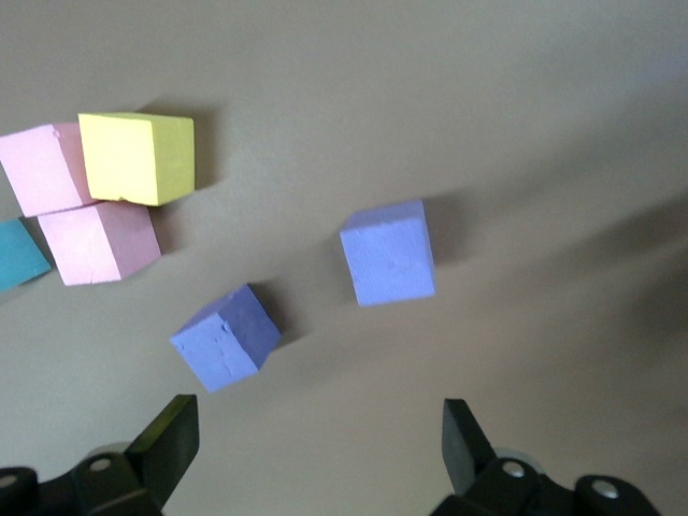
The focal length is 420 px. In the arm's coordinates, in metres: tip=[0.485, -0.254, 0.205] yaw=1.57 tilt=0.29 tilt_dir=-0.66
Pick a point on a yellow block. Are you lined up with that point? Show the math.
Yellow block: at (137, 153)
Where the gripper would land: (370, 282)
Error right in the picture: about -0.174 m
Error up in the picture: about 0.094 m
Picture right, in the arm's axes = (cos(yaw), sin(yaw)) = (cos(1.57), sin(1.57)) = (0.001, 1.000)
Picture up, in the arm's axes = (-sin(yaw), cos(yaw)) = (-1.000, 0.001)
Move = error right * picture right + error up * picture up = -0.174 * (0.001, 1.000) + 0.094 * (-1.000, 0.001) = (-0.094, -0.174) m
Goal = tip + move = (0.485, -0.254) + (-0.094, -0.174) = (0.391, -0.428) m
Distance to move = sqrt((-0.094)^2 + (-0.174)^2) = 0.198 m
Lined up (within 0.02 m)? 0.198 >= 0.02, so no
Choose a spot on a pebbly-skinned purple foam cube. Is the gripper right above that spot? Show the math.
Pebbly-skinned purple foam cube: at (385, 241)
Where the gripper would land: (370, 282)
Error right in the picture: about 0.010 m
Error up in the picture: about 0.032 m
Picture right, in the arm's axes = (cos(yaw), sin(yaw)) = (cos(1.57), sin(1.57)) = (0.001, 1.000)
Picture up, in the arm's axes = (-sin(yaw), cos(yaw)) = (-1.000, 0.001)
Move = error right * picture right + error up * picture up = 0.010 * (0.001, 1.000) + 0.032 * (-1.000, 0.001) = (-0.032, 0.010) m
Goal = tip + move = (0.485, -0.254) + (-0.032, 0.010) = (0.453, -0.244) m
Distance to move = sqrt((-0.032)^2 + 0.010^2) = 0.034 m
Lined up (within 0.02 m)? 0.034 >= 0.02, so no
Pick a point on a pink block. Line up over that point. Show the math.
Pink block: at (41, 158)
Where the gripper would land: (370, 282)
Error right in the picture: about -0.258 m
Error up in the picture: about 0.091 m
Picture right, in the arm's axes = (cos(yaw), sin(yaw)) = (cos(1.57), sin(1.57)) = (0.001, 1.000)
Picture up, in the arm's axes = (-sin(yaw), cos(yaw)) = (-1.000, 0.001)
Move = error right * picture right + error up * picture up = -0.258 * (0.001, 1.000) + 0.091 * (-1.000, 0.001) = (-0.091, -0.258) m
Goal = tip + move = (0.485, -0.254) + (-0.091, -0.258) = (0.394, -0.512) m
Distance to move = sqrt((-0.091)^2 + (-0.258)^2) = 0.274 m
Already lined up (within 0.02 m)? 0.274 >= 0.02, so no
